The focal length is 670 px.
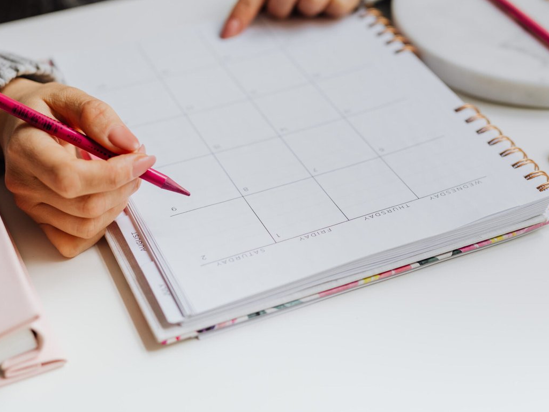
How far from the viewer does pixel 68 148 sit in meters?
0.49

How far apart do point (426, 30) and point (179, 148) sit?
28 centimetres

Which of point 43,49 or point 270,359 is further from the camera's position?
point 43,49

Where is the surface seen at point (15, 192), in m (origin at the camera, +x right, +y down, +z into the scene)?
(-0.19, -0.01, 0.49)

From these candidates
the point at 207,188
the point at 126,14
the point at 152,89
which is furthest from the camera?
the point at 126,14

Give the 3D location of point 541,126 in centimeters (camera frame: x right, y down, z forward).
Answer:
(24, -7, 59)

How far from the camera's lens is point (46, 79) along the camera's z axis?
1.92 feet

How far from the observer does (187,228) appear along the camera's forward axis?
48 centimetres

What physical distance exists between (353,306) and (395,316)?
0.03m

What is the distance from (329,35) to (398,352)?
1.20 ft

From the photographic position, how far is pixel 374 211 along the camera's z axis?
490 mm

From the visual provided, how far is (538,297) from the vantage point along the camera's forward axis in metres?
0.46

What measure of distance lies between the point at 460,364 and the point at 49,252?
0.98 ft

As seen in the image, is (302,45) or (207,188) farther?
(302,45)

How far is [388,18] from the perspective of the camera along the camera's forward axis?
2.39 ft

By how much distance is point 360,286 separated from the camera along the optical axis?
18.6 inches

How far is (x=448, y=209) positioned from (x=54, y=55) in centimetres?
41

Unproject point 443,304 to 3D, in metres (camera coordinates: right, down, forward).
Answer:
(0.12, 0.07, 0.46)

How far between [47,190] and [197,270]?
0.12 metres

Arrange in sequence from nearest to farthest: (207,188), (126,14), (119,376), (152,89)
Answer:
(119,376), (207,188), (152,89), (126,14)

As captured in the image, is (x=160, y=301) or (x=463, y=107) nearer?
(x=160, y=301)

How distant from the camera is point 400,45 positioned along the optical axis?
65 cm

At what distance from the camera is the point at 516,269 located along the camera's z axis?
0.48 meters
